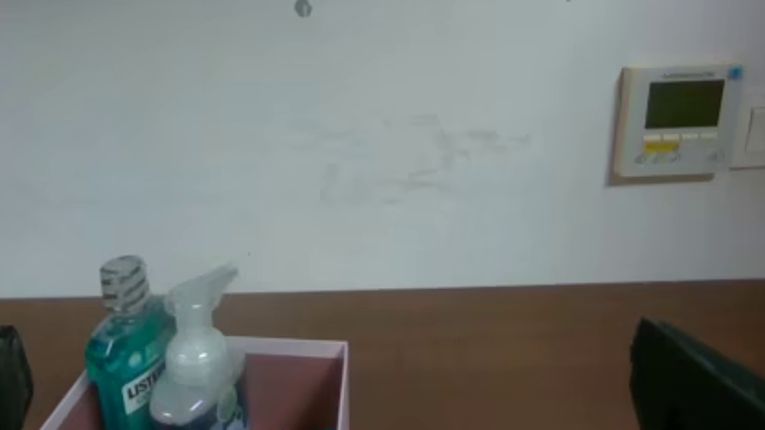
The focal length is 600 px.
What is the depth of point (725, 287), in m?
0.691
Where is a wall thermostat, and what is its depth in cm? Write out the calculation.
Position in the image: (681, 98)
Edges: (618, 121), (736, 121)
Apparent span = 736 - 618 = 118 px
Actual span: about 13.1 cm
Distance = focal length * actual span / apparent span = 600 * 13.1 / 118 = 66.6 cm
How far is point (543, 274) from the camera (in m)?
0.717
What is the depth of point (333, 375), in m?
0.469
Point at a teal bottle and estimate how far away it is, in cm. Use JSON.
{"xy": [129, 337], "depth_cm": 41.6}
